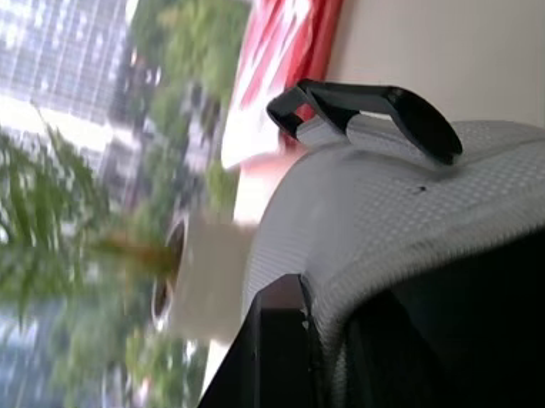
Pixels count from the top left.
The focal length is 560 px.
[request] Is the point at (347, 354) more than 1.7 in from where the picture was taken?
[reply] Yes.
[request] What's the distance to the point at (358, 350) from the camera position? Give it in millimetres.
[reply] It's about 66 mm away.
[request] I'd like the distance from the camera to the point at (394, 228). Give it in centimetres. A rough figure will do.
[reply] The camera is 8 cm from the point at (394, 228).
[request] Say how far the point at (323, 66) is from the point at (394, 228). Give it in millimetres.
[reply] My estimate is 386 mm.
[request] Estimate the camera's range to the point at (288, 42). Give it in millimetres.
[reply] I'd estimate 488 mm.
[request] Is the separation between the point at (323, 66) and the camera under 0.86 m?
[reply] Yes.
